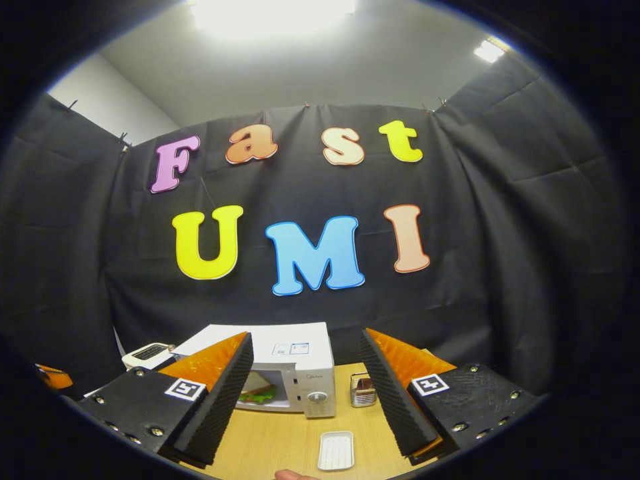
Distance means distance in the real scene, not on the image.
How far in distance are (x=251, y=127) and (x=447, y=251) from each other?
108.3 centimetres

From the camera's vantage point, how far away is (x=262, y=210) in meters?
0.783

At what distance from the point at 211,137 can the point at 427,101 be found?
135.1cm

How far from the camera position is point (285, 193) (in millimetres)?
800

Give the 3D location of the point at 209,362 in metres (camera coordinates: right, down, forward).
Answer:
(-0.061, 0.079, 0.090)

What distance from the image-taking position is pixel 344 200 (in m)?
0.818

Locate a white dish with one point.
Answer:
(336, 451)

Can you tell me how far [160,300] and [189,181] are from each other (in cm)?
59.6

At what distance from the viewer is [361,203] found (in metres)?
0.824

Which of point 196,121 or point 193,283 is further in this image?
point 196,121

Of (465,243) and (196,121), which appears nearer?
(465,243)

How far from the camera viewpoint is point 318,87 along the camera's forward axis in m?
1.487

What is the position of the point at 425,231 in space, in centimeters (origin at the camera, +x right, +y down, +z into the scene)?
(44.1, -4.1, 81.8)

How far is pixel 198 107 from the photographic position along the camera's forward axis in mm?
1532

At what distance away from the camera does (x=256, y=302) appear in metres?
0.727

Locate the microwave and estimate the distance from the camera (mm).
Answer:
[292,353], 432 mm

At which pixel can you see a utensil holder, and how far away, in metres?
[363, 390], 0.418 metres

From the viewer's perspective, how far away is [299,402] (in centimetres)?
36.7

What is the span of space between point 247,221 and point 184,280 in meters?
0.371
